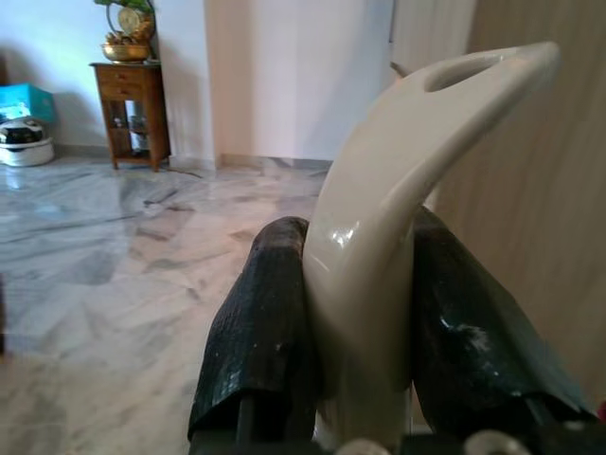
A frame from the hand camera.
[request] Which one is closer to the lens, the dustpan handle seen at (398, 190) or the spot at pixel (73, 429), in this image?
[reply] the dustpan handle seen at (398, 190)
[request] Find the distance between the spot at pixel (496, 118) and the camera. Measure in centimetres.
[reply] roughly 6.0 cm
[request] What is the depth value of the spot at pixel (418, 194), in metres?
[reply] roughly 0.057 m
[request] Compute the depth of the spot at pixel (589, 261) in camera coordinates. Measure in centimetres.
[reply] roughly 81.1 cm
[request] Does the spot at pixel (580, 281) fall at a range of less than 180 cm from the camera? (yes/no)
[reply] yes
